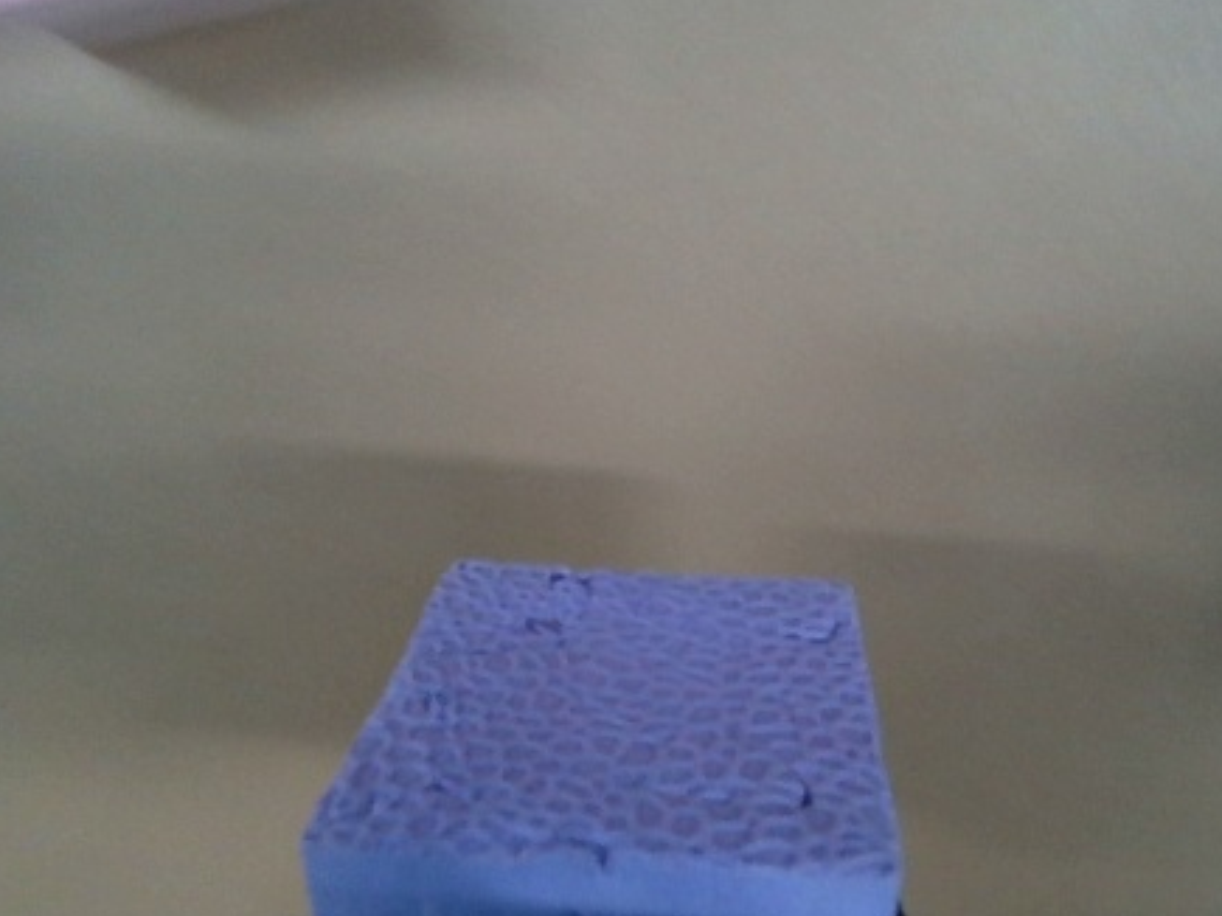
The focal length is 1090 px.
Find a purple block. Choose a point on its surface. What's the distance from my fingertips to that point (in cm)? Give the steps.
Where the fingertips would meet: pixel (634, 907), depth ≈ 16.4 cm
Purple block: pixel (602, 847), depth ≈ 11.8 cm
Forward = object depth - fingertip depth = 11.8 - 16.4 = -4.6 cm
Right of the fingertips ≈ -0.1 cm
Down from the fingertips ≈ -2.4 cm
Straight-line distance = √(forward² + right² + down²) = √((-4.6)² + (-0.1)² + (-2.4)²) = 5.2 cm
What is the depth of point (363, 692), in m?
0.261
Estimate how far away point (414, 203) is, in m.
0.222
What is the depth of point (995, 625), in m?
0.252
